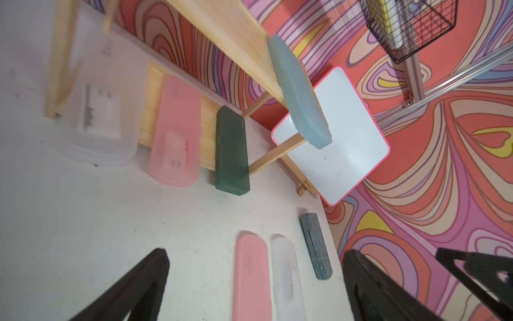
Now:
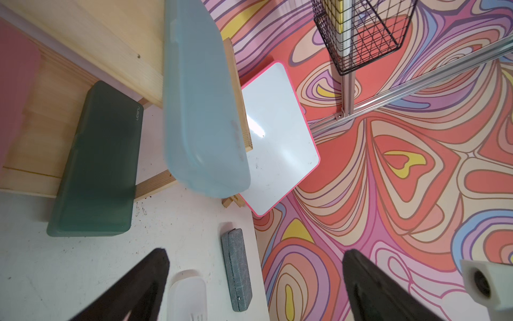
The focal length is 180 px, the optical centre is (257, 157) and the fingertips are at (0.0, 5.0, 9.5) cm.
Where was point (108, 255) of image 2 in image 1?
[236, 209]
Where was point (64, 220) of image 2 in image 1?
[222, 179]
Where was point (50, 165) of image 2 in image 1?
[210, 153]
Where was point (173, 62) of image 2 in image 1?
[286, 80]
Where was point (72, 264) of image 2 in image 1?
[223, 208]
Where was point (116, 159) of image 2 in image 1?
[237, 150]
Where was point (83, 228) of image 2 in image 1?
[230, 184]
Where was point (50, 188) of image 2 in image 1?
[212, 164]
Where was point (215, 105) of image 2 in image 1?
[307, 99]
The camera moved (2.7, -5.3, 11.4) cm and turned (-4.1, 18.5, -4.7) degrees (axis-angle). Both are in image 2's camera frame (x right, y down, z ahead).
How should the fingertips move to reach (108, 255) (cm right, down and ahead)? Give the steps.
In image 1: (236, 209)
Lens distortion: small
With the camera's turn undone = (236, 209) rotated by (4.1, -18.5, 4.7) degrees = (169, 195)
Parallax in x = 169 - 108 = 61 px
Pixels from centre = 169 - 257 = -88 px
Depth = (focal length * move right - pixels from centre * move ahead) / parallax = (180 * 2.7 - (-88) * 11.4) / 61 = (486 - (-1003.2)) / 61 = 1489.2 / 61 = 24.4 cm
Right of the camera ~ -20.4 cm
Down from the camera ~ 12.4 cm
From the fingertips = (right, down, depth) - fingertips = (-20.4, 12.4, 24.4) - (0.0, 5.0, 9.5) = (-20.4, 7.4, 14.9) cm
Is that point where the fingertips would close? no
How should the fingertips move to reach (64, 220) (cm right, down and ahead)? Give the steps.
In image 1: (222, 179)
Lens distortion: small
With the camera's turn undone = (222, 179) rotated by (4.1, -18.5, 4.7) degrees = (154, 162)
Parallax in x = 154 - 64 = 90 px
Pixels from centre = 154 - 257 = -103 px
Depth = (focal length * move right - pixels from centre * move ahead) / parallax = (180 * 2.7 - (-103) * 11.4) / 90 = (486 - (-1174.2)) / 90 = 1660.2 / 90 = 18.4 cm
Right of the camera ~ -19.9 cm
Down from the camera ~ 6.0 cm
From the fingertips = (right, down, depth) - fingertips = (-19.9, 6.0, 18.4) - (0.0, 5.0, 9.5) = (-19.9, 1.0, 8.9) cm
Is that point where the fingertips would close? no
